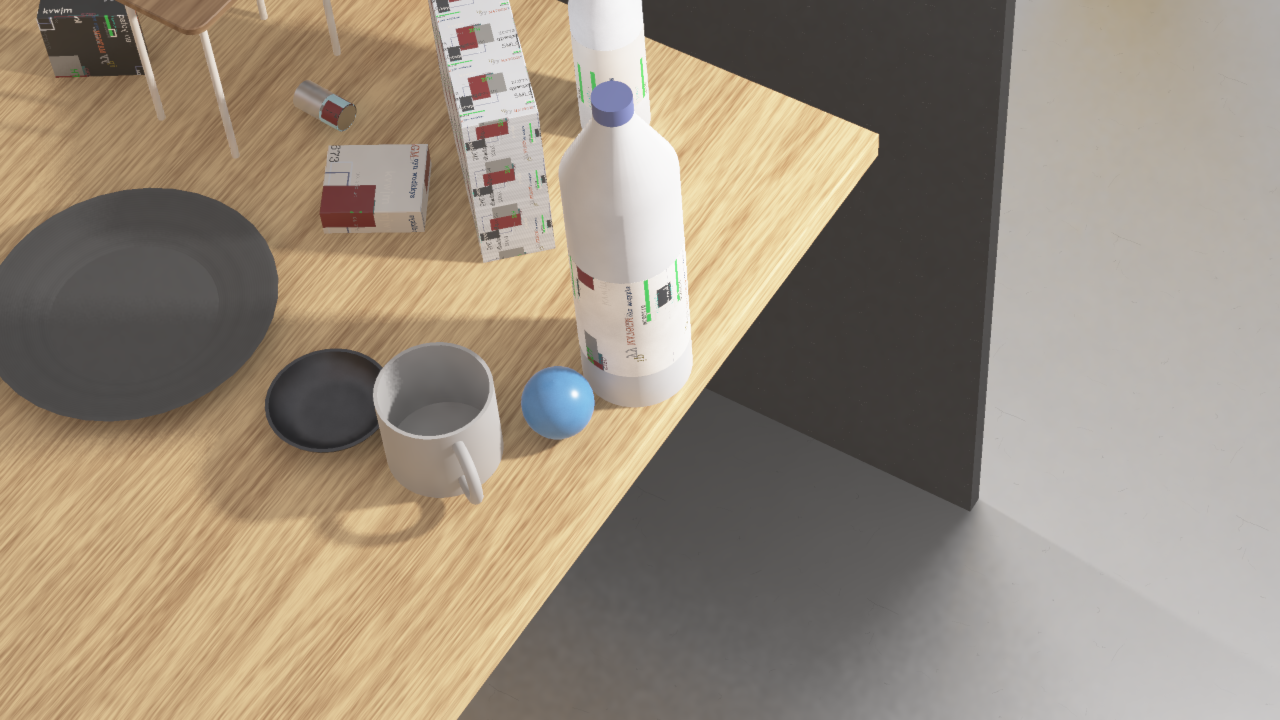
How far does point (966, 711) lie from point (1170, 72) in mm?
972

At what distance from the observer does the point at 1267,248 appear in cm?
326.7

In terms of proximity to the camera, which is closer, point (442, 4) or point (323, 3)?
point (442, 4)

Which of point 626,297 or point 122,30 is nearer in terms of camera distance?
point 626,297

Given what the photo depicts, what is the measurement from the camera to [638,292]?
2019mm

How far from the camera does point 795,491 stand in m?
3.093

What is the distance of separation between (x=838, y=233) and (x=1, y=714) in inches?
44.52

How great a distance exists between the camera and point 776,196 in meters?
2.256

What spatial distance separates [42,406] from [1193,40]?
1837 mm

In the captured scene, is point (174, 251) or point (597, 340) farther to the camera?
point (174, 251)

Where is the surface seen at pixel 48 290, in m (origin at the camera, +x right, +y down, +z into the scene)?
(-0.486, -0.057, 2.231)

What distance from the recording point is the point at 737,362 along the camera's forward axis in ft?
10.197

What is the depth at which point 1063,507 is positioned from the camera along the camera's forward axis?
10.036 feet

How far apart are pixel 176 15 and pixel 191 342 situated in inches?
10.36

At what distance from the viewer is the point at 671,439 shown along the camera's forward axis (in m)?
3.147

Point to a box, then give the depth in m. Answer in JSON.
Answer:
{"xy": [494, 125], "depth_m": 2.104}

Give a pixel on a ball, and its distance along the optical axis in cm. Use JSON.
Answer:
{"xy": [557, 402], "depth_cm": 207.6}

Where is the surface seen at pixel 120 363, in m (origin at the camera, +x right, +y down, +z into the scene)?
(-0.417, 0.003, 2.183)

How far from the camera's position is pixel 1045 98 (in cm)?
343.3
